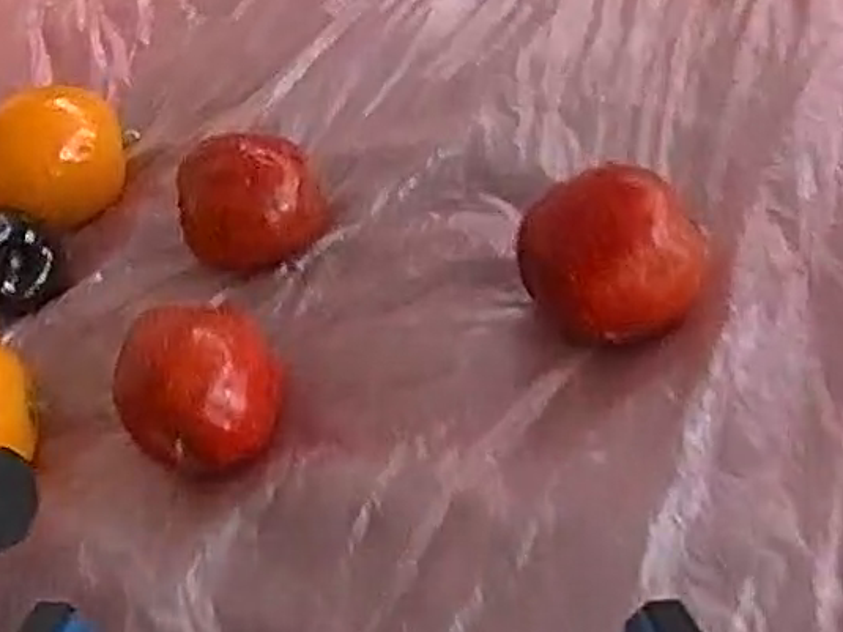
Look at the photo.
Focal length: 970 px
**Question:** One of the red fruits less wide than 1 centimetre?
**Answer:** no

